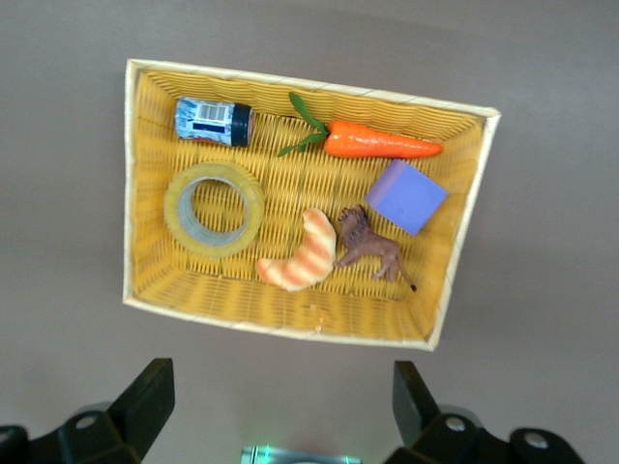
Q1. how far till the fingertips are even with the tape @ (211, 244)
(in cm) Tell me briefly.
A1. 28.8 cm forward.

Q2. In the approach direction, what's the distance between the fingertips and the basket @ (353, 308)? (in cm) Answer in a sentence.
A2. That'd be 32.3 cm.

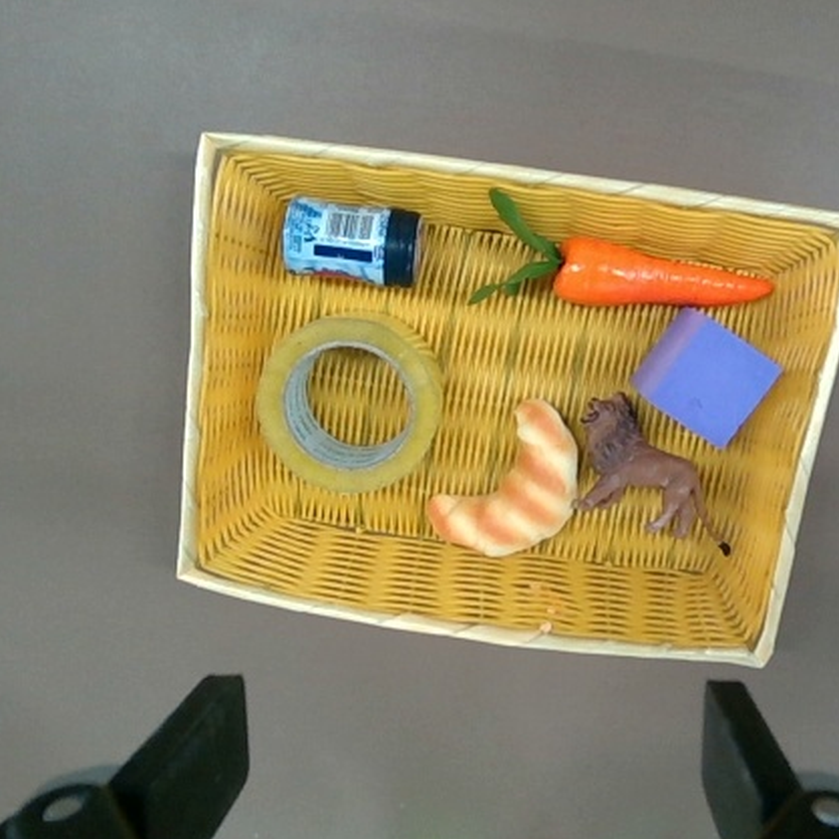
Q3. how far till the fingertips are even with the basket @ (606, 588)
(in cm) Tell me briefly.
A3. 36.8 cm forward.

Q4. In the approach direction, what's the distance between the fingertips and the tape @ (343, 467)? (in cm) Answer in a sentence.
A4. That'd be 33.3 cm.

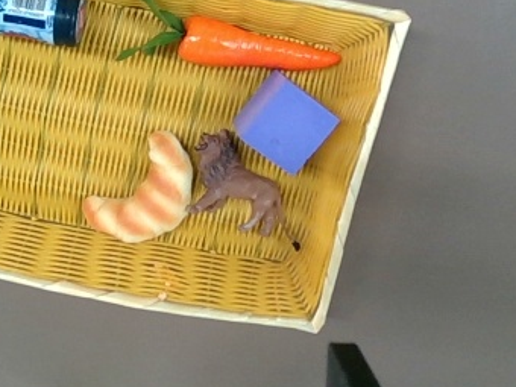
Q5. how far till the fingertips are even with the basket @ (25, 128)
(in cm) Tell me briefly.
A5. 39.7 cm forward.

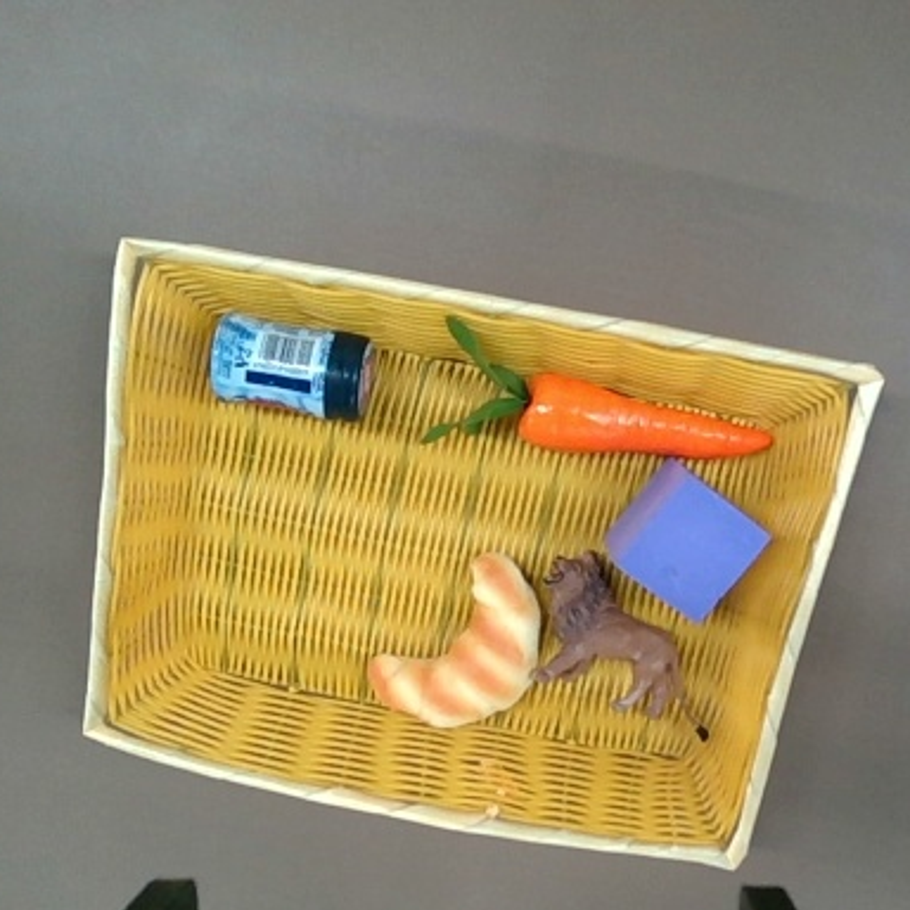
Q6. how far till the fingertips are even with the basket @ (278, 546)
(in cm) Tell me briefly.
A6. 39.8 cm forward.

